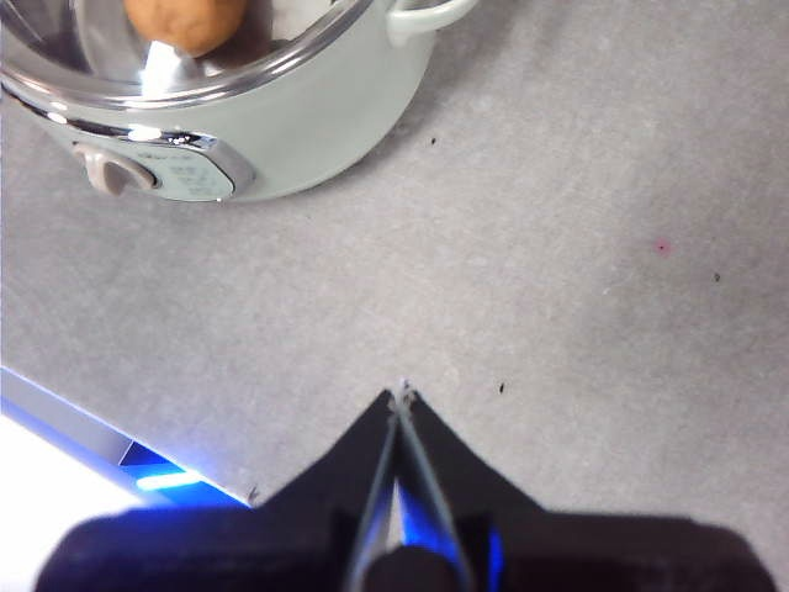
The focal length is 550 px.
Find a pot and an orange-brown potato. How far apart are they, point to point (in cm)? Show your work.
Pot: pixel (284, 123), depth ~ 26.8 cm
Orange-brown potato: pixel (185, 22), depth ~ 29.1 cm
Difference across the image ~ 8.2 cm
Depth difference = 29.1 - 26.8 = 2.3 cm
Distance = sqrt(difference across the image**2 + depth difference**2) = sqrt(8.2**2 + 2.3**2) = 8.5 cm
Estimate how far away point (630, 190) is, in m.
0.359
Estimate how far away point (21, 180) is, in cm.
38.0
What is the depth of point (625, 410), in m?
0.337
